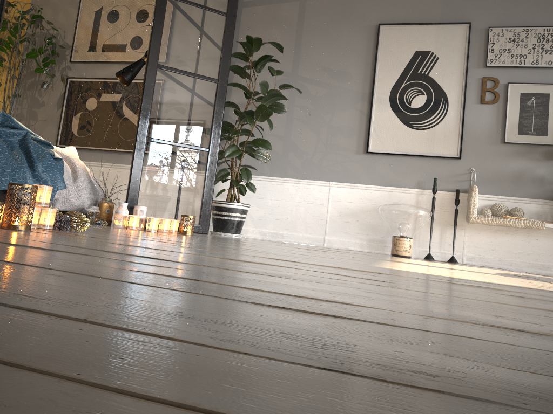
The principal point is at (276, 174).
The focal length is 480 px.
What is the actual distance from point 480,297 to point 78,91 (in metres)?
5.04

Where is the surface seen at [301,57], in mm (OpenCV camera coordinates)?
(241, -1148, 4679)

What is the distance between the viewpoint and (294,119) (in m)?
4.61

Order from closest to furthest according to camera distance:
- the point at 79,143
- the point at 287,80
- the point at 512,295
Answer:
the point at 512,295 → the point at 287,80 → the point at 79,143

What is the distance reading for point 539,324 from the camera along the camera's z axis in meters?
0.95

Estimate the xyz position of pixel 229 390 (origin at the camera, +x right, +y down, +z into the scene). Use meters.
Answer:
(-0.04, 0.17, 0.38)

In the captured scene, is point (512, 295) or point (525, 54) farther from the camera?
point (525, 54)

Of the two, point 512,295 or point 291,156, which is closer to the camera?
point 512,295

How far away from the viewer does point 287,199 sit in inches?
178

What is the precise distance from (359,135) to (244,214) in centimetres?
129

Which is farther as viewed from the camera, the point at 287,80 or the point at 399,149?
the point at 287,80

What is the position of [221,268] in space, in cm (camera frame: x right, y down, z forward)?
(-16, 27, 136)

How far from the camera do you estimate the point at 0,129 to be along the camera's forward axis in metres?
3.07

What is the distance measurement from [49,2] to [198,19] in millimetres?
2984

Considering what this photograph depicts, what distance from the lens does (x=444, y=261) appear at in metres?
3.98

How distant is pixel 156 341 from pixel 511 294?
143 cm

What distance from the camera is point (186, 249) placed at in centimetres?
188

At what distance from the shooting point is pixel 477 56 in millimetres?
4212

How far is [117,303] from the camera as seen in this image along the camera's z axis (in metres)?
0.66

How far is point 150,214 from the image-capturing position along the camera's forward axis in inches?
137

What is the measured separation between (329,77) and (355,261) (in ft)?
8.06

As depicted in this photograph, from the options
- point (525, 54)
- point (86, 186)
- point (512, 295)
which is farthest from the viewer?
point (525, 54)

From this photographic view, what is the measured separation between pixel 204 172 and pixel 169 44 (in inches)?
39.4
